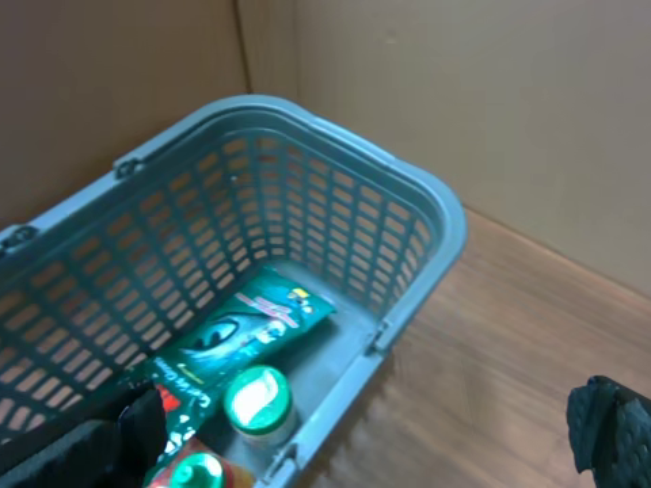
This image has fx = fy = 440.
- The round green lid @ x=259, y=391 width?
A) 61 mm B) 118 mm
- A
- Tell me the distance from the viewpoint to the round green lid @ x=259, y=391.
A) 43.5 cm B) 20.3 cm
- A
